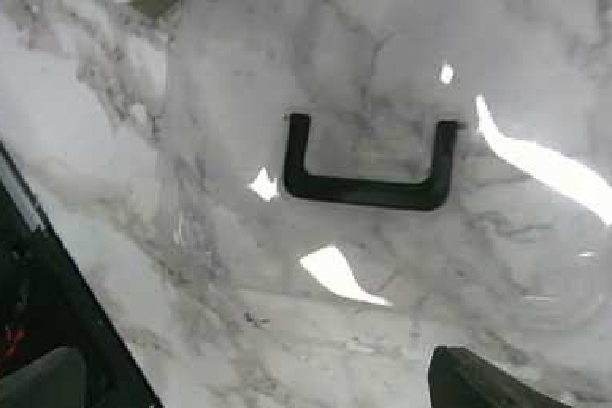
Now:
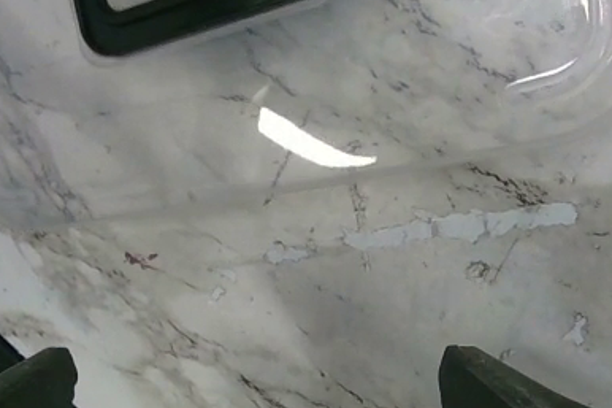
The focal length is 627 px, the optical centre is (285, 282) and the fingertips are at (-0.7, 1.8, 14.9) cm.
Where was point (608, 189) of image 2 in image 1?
[560, 368]
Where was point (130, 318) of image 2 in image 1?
[232, 356]
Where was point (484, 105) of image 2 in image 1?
[506, 300]
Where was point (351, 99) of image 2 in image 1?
[430, 270]
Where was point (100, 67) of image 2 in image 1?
[281, 198]
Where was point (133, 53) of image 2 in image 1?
[312, 203]
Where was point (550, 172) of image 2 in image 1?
[532, 348]
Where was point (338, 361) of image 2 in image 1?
out of view
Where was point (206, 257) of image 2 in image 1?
[303, 333]
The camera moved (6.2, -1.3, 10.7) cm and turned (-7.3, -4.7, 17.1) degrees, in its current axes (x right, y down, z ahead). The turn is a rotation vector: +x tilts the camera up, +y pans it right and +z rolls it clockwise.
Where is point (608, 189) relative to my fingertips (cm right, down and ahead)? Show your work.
Same point in image 1: (560, 368)
Lens distortion: small
Without the rotation = (560, 368) rotated by (7.3, 4.7, -17.1) degrees = (625, 195)
Disparity in x = 625 - 608 = 17 px
Pixels from centre = 625 - 285 = 340 px
Depth = (focal length · move right - pixels from centre · move ahead) / disparity = (627 · 6.2 - 340 · 10.7) / 17 = (3887.4 - 3638) / 17 = 249.4 / 17 = 14.7 cm
Right of the camera = (x - centre x) · depth / focal length = (608 - 285) · 14.7 / 627 = 7.6 cm
Down from the camera = (y - centre y) · depth / focal length = (189 - 282) · 14.7 / 627 = -2.2 cm
From the fingertips = (right, down, depth) - fingertips = (7.6, -2.2, 14.7) - (-0.7, 1.8, 14.9) = (8.3, -4.0, -0.2) cm
Between the fingers? no
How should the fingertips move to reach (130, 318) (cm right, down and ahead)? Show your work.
Same point in image 1: (232, 356)
Lens distortion: small
Without the rotation = (232, 356) rotated by (7.3, 4.7, -17.1) degrees = (295, 281)
Disparity in x = 295 - 130 = 165 px
Pixels from centre = 295 - 285 = 10 px
Depth = (focal length · move right - pixels from centre · move ahead) / disparity = (627 · 6.2 - 10 · 10.7) / 165 = (3887.4 - 107) / 165 = 3780.4 / 165 = 22.9 cm
Right of the camera = (x - centre x) · depth / focal length = (130 - 285) · 22.9 / 627 = -5.7 cm
Down from the camera = (y - centre y) · depth / focal length = (318 - 282) · 22.9 / 627 = 1.3 cm
From the fingertips = (right, down, depth) - fingertips = (-5.7, 1.3, 22.9) - (-0.7, 1.8, 14.9) = (-5.0, -0.5, 8.0) cm
Between the fingers? no
